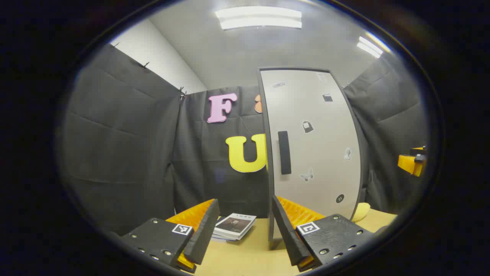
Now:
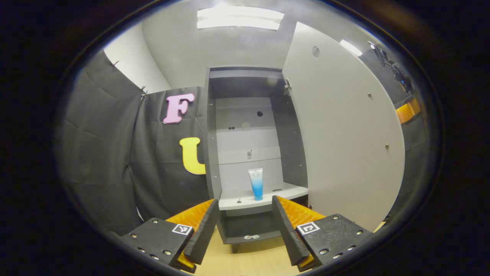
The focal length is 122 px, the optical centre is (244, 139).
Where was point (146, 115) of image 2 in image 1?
[188, 115]
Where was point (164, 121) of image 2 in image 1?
[209, 120]
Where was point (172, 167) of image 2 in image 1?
[218, 165]
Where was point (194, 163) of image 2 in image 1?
[240, 162]
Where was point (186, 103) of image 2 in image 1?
[229, 102]
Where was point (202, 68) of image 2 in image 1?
[237, 68]
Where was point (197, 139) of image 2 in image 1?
[244, 138]
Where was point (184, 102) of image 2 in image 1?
[227, 101]
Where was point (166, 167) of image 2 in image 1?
[212, 165]
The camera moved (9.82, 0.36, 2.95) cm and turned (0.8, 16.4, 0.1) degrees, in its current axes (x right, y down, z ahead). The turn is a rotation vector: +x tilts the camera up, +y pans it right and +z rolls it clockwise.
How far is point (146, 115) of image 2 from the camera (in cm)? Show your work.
Match in image 1: (188, 115)
Lens distortion: too large to triangulate
Depth by eye ≈ 89.1 cm
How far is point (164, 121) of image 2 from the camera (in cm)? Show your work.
Match in image 1: (209, 120)
Lens distortion: too large to triangulate
Depth by eye ≈ 93.3 cm
